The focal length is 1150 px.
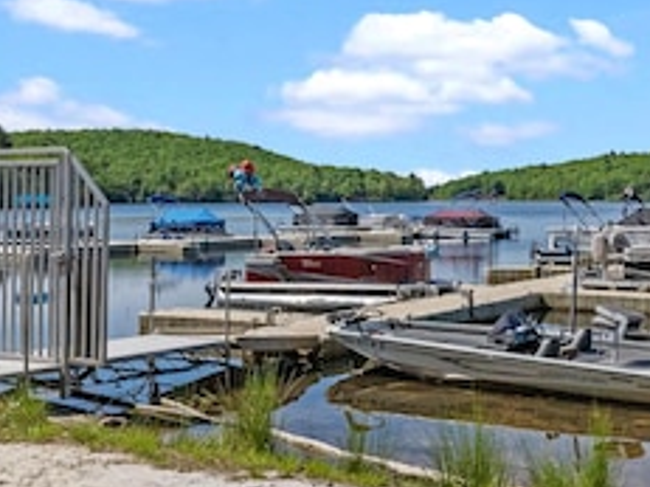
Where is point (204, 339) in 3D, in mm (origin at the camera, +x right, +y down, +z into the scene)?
(-1745, 1385, 16775)

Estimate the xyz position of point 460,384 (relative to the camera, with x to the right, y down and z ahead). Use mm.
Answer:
(1932, 2004, 16317)

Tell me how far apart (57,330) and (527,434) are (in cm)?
540

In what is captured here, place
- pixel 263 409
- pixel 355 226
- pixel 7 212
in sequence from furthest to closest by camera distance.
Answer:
1. pixel 355 226
2. pixel 7 212
3. pixel 263 409

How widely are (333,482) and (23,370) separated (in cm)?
511

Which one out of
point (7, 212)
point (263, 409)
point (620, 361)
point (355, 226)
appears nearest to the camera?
point (263, 409)

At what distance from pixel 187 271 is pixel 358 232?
7238 mm

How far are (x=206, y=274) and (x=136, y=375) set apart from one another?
23.9 meters

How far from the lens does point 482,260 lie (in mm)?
45971

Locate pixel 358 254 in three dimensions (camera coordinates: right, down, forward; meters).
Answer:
(0.77, 0.25, 25.67)

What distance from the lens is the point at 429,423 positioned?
13.9 m

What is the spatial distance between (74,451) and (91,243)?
3.02 meters

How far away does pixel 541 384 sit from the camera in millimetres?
15063

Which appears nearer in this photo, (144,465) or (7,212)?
(144,465)

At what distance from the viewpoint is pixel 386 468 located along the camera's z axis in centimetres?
921

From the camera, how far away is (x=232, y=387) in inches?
623

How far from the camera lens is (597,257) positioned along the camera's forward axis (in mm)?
29742

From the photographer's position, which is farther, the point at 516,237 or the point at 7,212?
the point at 516,237

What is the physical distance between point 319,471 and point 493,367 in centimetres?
716

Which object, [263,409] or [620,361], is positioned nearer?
[263,409]

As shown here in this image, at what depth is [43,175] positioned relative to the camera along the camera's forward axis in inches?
468

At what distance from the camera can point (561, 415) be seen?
14175mm

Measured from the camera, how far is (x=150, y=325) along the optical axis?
18955mm
